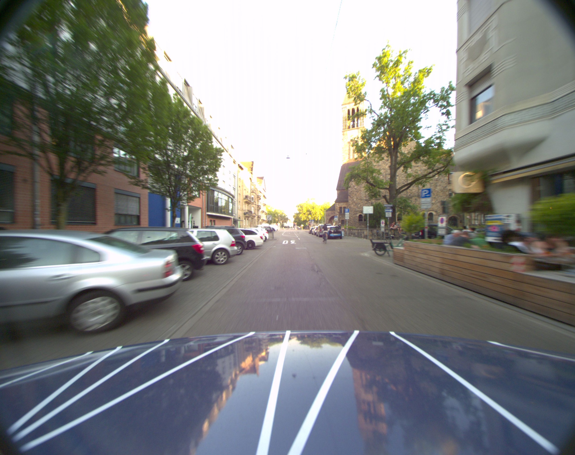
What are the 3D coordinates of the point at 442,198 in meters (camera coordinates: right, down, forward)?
(26.05, -5.22, 34.18)

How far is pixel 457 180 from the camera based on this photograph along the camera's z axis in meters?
8.14

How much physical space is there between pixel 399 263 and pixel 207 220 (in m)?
26.8

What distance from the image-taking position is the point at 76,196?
7998 millimetres

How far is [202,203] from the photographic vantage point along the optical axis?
89.3ft

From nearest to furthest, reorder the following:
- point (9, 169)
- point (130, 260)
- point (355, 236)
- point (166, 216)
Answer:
point (130, 260)
point (9, 169)
point (166, 216)
point (355, 236)

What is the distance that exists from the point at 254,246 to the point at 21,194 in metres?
11.0

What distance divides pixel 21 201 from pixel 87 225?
3.16 metres

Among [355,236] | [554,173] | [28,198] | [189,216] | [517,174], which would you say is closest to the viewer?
[554,173]

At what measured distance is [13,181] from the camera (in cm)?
878

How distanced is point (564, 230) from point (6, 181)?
56.4 feet

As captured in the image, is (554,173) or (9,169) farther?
(9,169)

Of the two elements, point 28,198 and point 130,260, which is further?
point 28,198

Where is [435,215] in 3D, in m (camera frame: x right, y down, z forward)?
(25.15, -2.42, 34.66)

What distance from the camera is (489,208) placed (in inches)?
320

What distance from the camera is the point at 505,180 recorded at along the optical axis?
283 inches

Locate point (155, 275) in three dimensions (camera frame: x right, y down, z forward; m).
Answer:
(-2.11, 0.72, 3.21)

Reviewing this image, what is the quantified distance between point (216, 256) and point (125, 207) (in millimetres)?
11669

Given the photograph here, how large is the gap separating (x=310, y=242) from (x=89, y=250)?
59.8 ft

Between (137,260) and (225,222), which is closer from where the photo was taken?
(137,260)

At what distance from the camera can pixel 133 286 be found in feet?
9.95

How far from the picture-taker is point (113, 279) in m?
2.93

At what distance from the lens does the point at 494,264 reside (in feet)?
12.5
